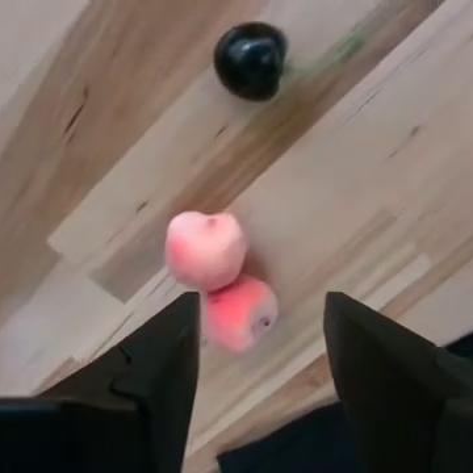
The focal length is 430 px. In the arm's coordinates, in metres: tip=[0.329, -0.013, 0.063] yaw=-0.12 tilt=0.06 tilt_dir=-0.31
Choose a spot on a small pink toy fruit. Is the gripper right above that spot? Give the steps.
Small pink toy fruit: pixel (206, 241)
Where the gripper would land: (249, 237)
Error right in the image ≈ -0.016 m
Error up in the image ≈ 0.000 m
Image right, in the arm's axes = (cos(yaw), sin(yaw)) = (cos(-0.12), sin(-0.12)) = (0.993, -0.120)
Image up, in the arm's axes = (-sin(yaw), cos(yaw)) = (0.120, 0.993)
Move = error right · image right + error up · image up = -0.016 · (0.993, -0.120) + 0.000 · (0.120, 0.993) = (-0.016, 0.002) m
New position = tip + move = (0.329, -0.013) + (-0.016, 0.002) = (0.313, -0.011) m
Length of the move = √((-0.016)² + 0.002²) = 0.016 m
Lined up (within 0.02 m)? 0.016 < 0.02, so yes
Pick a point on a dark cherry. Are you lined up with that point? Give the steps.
Dark cherry: pixel (250, 51)
Where the gripper would land: (249, 237)
Error right in the image ≈ -0.001 m
Error up in the image ≈ 0.064 m
Image right, in the arm's axes = (cos(yaw), sin(yaw)) = (cos(-0.12), sin(-0.12)) = (0.993, -0.120)
Image up, in the arm's axes = (-sin(yaw), cos(yaw)) = (0.120, 0.993)
Move = error right · image right + error up · image up = -0.001 · (0.993, -0.120) + 0.064 · (0.120, 0.993) = (0.007, 0.064) m
New position = tip + move = (0.329, -0.013) + (0.007, 0.064) = (0.336, 0.051) m
Length of the move = √(0.007² + 0.064²) = 0.064 m
Lined up (within 0.02 m)? 0.064 ≥ 0.02, so no
